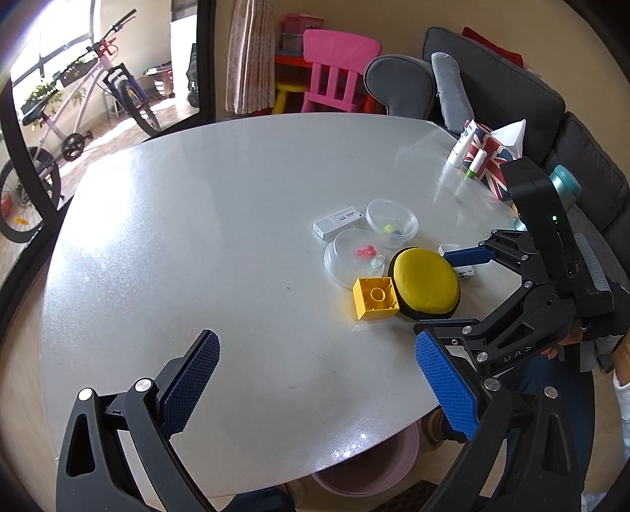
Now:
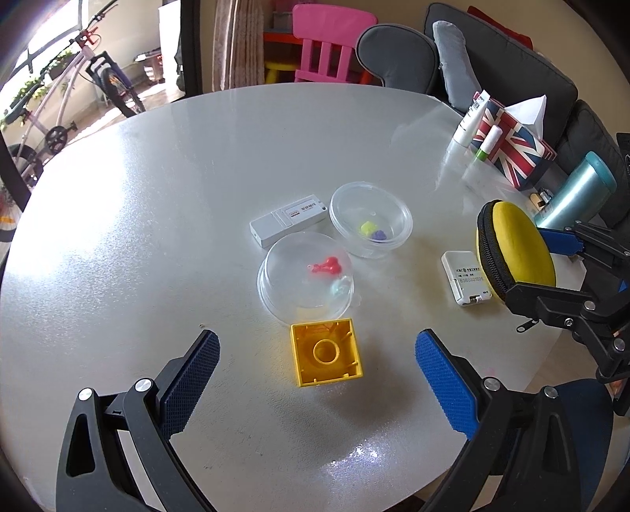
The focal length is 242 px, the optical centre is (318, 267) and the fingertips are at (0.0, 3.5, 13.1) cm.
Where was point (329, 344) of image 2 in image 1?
[379, 290]
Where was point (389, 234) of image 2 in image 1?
[402, 232]
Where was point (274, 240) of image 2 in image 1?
[333, 234]
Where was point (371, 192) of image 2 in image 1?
[390, 204]
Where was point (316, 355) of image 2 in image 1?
[372, 296]
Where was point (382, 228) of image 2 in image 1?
[398, 229]
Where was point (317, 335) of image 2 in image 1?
[372, 285]
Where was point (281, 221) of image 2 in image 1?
[335, 222]
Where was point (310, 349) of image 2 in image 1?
[369, 292]
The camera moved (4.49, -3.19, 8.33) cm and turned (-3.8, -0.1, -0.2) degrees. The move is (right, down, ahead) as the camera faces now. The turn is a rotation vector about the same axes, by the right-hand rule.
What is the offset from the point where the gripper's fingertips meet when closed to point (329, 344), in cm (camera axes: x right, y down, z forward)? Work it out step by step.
In image 1: (379, 290)
Lens distortion: small
Without the rotation = (379, 290) rotated by (3.8, 0.1, 0.2) degrees = (379, 274)
Parallax in y = 274 - 344 = -70 px
Pixels from centre = 274 - 267 = 7 px
Depth = (focal length × move down - pixels from centre × move ahead) / parallax = (242 × (-3.19) - 7 × 8.33) / (-70) = (-771.98 - 58.31) / (-70) = -830.29 / (-70) = 11.9 cm
Right of the camera = (x - centre x) × depth / focal length = (329 - 318) × 11.9 / 242 = 0.5 cm
Down from the camera = (y - centre y) × depth / focal length = (344 - 267) × 11.9 / 242 = 3.8 cm
From the fingertips = (right, down, depth) - fingertips = (0.5, 3.8, 11.9) - (0.0, 3.5, 13.1) = (0.5, 0.3, -1.2) cm
Between the fingers? yes
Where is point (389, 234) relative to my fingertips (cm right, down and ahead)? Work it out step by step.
In image 1: (402, 232)
Lens distortion: too large to triangulate
Depth by eye ≈ 17.6 cm
Right of the camera ≈ 5.3 cm
Down from the camera ≈ -2.5 cm
From the fingertips = (right, down, depth) - fingertips = (5.3, -2.5, 17.6) - (0.0, 3.5, 13.1) = (5.3, -6.0, 4.5) cm
Between the fingers? no
